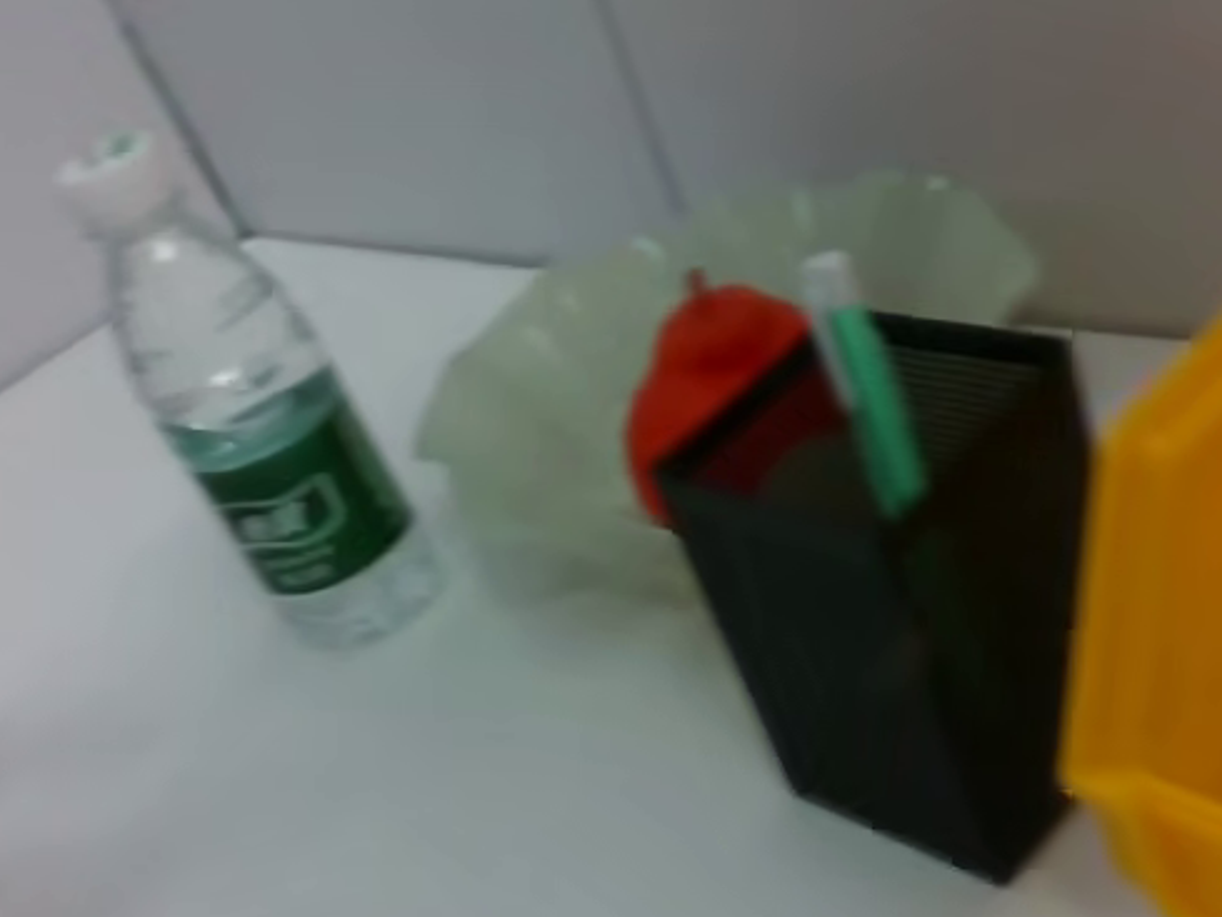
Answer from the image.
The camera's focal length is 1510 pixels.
1. Which one is closer up, the bottle or the pen holder? Answer in a sentence.
The bottle and the pen holder differ in depth, and the closer of them is the pen holder.
2. The length of the bottle is what? Answer in a sentence.
In real life, the bottle is about 7.2 in long.
3. depth from camera for the fruit plate
Answer in a sentence.
The distance between the lens and the fruit plate is 22.5 in.
4. Width of the bottle please. Answer in a sentence.
Measured across, the bottle comes to 2.3 in.
5. From the fruit plate at (x=523, y=388), how far is the green-and-white glue stick at (x=863, y=388)? Answer in a sentence.
The distance from the fruit plate to the green-and-white glue stick is 9.2 in.
6. Camera-to-green-and-white glue stick range? Answer in a sentence.
The camera is separated from the green-and-white glue stick by 14.4 in.
